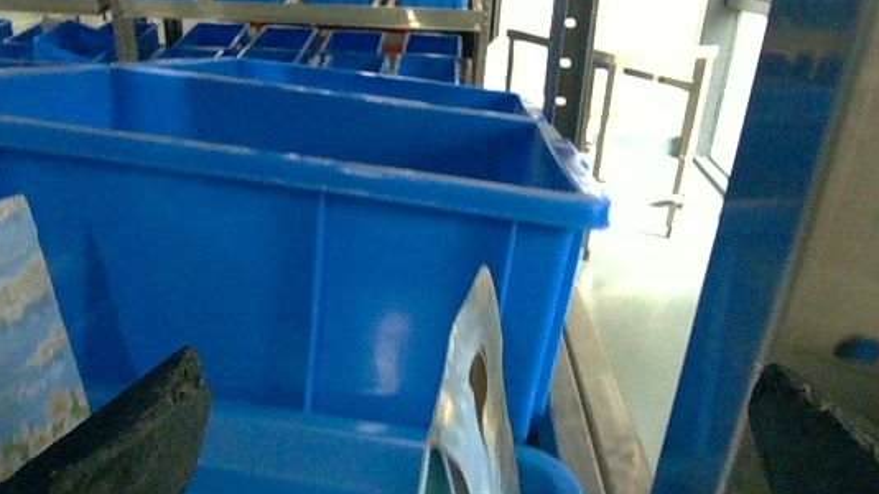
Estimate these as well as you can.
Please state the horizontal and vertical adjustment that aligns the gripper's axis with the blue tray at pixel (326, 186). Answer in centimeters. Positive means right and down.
-6.0, 8.0

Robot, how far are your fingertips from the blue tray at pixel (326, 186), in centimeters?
23.7

